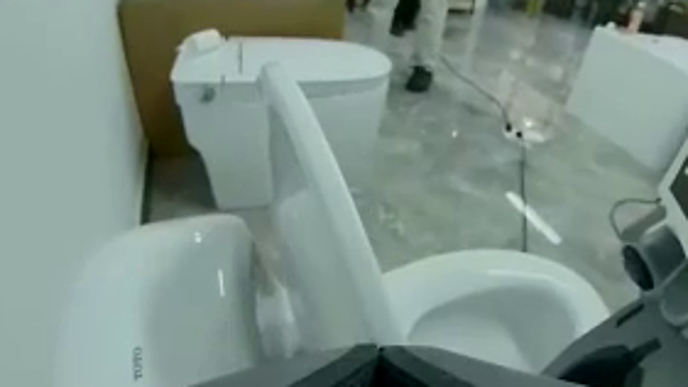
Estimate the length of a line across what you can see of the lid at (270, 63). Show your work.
True size ≈ 64.6 cm
Opposite edges: (178, 60), (390, 69)
Apparent size = √((390 - 178)² + (69 - 60)²) = 212 px
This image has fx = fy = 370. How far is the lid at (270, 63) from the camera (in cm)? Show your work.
Depth = focal length · true size / apparent size = 370 · 64.6 / 212 = 112.7 cm
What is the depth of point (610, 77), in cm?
190.5
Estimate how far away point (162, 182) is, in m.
1.258
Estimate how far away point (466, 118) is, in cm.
193.8
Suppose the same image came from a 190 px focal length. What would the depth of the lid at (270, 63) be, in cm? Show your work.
Depth = focal length · true size / apparent size = 190 · 64.6 / 212 = 57.9 cm
